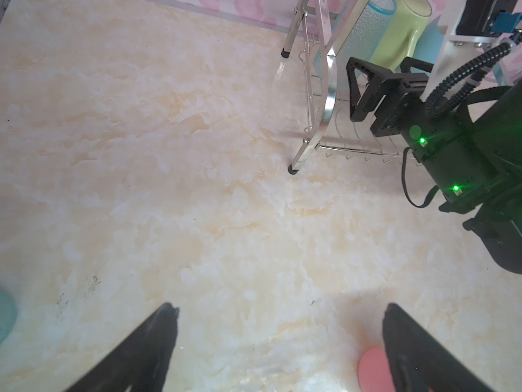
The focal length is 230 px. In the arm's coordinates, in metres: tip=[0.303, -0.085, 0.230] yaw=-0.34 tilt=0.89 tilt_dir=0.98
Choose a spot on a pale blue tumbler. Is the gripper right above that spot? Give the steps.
Pale blue tumbler: pixel (367, 32)
Spot straight below the gripper: (225, 297)
Offset right in the picture ~ 0.152 m
Offset up in the picture ~ 0.304 m
Picture right, in the arm's axes = (cos(yaw), sin(yaw)) = (cos(-0.34), sin(-0.34)) = (0.943, -0.333)
Picture up, in the arm's axes = (-sin(yaw), cos(yaw)) = (0.333, 0.943)
Move = offset right * picture right + offset up * picture up = 0.152 * (0.943, -0.333) + 0.304 * (0.333, 0.943) = (0.245, 0.236) m
New position = tip + move = (0.303, -0.085) + (0.245, 0.236) = (0.548, 0.151) m
Distance to move = sqrt(0.245**2 + 0.236**2) = 0.340 m
Lined up (within 0.02 m)? 0.340 >= 0.02, so no
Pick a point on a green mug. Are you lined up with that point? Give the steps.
Green mug: pixel (409, 22)
Spot straight below the gripper: (225, 297)
Offset right in the picture ~ 0.227 m
Offset up in the picture ~ 0.343 m
Picture right, in the arm's axes = (cos(yaw), sin(yaw)) = (cos(-0.34), sin(-0.34)) = (0.943, -0.333)
Picture up, in the arm's axes = (-sin(yaw), cos(yaw)) = (0.333, 0.943)
Move = offset right * picture right + offset up * picture up = 0.227 * (0.943, -0.333) + 0.343 * (0.333, 0.943) = (0.328, 0.248) m
New position = tip + move = (0.303, -0.085) + (0.328, 0.248) = (0.631, 0.163) m
Distance to move = sqrt(0.328**2 + 0.248**2) = 0.411 m
Lined up (within 0.02 m)? 0.411 >= 0.02, so no
